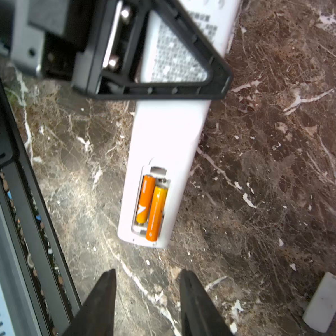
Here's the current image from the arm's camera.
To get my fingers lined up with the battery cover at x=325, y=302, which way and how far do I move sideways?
Right 203 millimetres.
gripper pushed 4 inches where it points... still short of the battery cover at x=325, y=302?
No.
